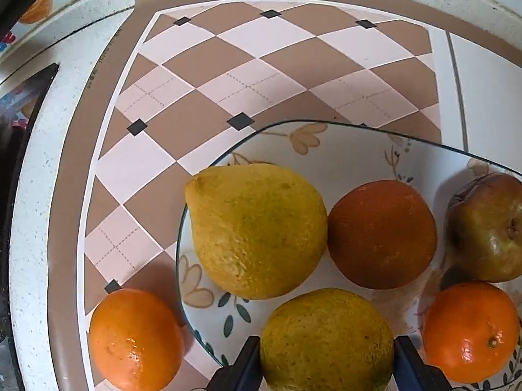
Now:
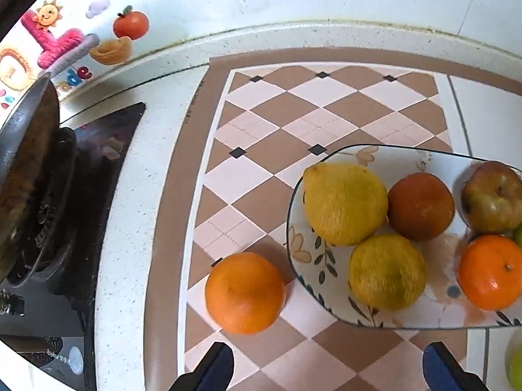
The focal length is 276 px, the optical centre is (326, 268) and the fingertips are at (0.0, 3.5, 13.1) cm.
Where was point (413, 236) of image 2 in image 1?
[365, 283]
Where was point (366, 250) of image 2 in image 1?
[283, 324]
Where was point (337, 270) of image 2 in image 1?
[251, 313]
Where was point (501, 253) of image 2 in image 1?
[490, 320]
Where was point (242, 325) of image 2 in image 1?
[131, 386]
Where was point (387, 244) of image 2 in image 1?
[318, 314]
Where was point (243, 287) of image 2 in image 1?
[123, 341]
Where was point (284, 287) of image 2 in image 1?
[179, 332]
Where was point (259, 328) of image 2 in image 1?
[151, 388]
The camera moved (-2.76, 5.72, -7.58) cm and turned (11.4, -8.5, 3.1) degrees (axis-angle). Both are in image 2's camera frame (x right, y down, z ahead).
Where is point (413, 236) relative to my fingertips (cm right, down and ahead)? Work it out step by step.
In image 1: (365, 283)
Lens distortion: small
Without the rotation = (365, 283) rotated by (-11.4, 8.5, -3.1) degrees = (412, 338)
Parallax in y = 338 - 236 = 102 px
Pixels from centre = 338 - 268 = 70 px
Depth = (focal length × move down - pixels from centre × move ahead) / parallax = (276 × 5.72 - 70 × (-7.58)) / 102 = (1578.72 - (-530.6)) / 102 = 2109.32 / 102 = 20.7 cm
Right of the camera ≈ 6.7 cm
Down from the camera ≈ -2.5 cm
Offset = (right, down, depth) - fingertips = (6.7, -2.5, 20.7) - (0.0, 3.5, 13.1) = (6.7, -6.0, 7.6) cm
If I closed now, would that point be between the fingertips? no
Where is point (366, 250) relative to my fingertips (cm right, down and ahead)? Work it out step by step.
In image 1: (283, 324)
Lens distortion: small
Without the rotation = (283, 324) rotated by (-11.4, 8.5, -3.1) degrees = (328, 385)
Parallax in y = 385 - 250 = 135 px
Pixels from centre = 385 - 268 = 117 px
Depth = (focal length × move down - pixels from centre × move ahead) / parallax = (276 × 5.72 - 117 × (-7.58)) / 135 = (1578.72 - (-886.86)) / 135 = 2465.58 / 135 = 18.3 cm
Right of the camera = (x - centre x) × depth / focal length = (366 - 326) × 18.3 / 276 = 2.7 cm
Down from the camera = (y - centre y) × depth / focal length = (250 - 268) × 18.3 / 276 = -1.2 cm
Offset = (right, down, depth) - fingertips = (2.7, -1.2, 18.3) - (0.0, 3.5, 13.1) = (2.7, -4.7, 5.2) cm
If I closed now, would that point be between the fingertips? no
